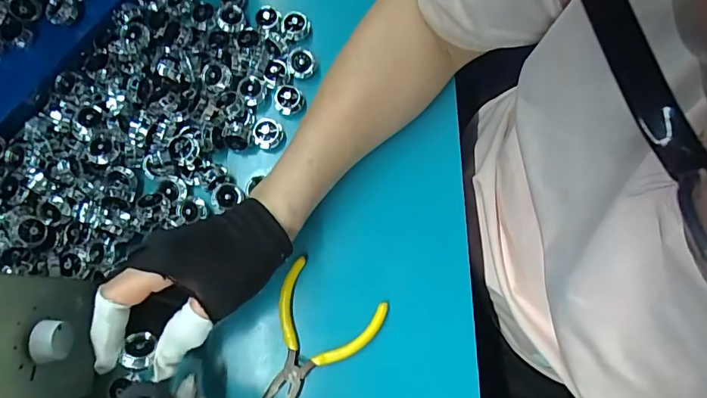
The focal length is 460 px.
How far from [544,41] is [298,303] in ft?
0.831

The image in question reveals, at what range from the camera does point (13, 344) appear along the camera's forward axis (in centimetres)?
27.5

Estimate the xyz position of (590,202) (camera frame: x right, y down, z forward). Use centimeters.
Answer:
(15.3, 0.2, 29.7)

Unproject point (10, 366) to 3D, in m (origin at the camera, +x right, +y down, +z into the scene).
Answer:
(-0.204, 0.100, 0.274)

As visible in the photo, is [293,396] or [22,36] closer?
[293,396]

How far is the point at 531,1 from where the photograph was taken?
267mm

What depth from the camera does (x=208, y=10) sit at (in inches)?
16.00

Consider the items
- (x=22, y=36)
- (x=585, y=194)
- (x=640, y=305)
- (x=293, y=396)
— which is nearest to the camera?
(x=640, y=305)

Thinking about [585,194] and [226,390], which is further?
[226,390]

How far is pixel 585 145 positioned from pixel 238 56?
0.911 ft

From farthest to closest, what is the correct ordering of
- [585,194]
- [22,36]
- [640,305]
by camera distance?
[22,36]
[585,194]
[640,305]

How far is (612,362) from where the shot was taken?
0.981ft

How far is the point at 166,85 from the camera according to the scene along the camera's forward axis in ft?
1.230

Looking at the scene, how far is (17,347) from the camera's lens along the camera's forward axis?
27.8cm

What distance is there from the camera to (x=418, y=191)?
426 mm

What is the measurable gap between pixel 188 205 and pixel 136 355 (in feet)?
0.397

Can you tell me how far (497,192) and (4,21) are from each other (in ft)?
1.468

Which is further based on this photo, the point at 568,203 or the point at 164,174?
the point at 164,174

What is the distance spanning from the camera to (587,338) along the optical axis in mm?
308

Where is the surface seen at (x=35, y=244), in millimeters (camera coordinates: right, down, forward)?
(-245, 35, 353)

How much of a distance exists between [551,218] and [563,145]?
61 millimetres

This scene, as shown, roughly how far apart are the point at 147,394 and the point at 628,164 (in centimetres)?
31.8

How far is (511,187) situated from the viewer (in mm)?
407
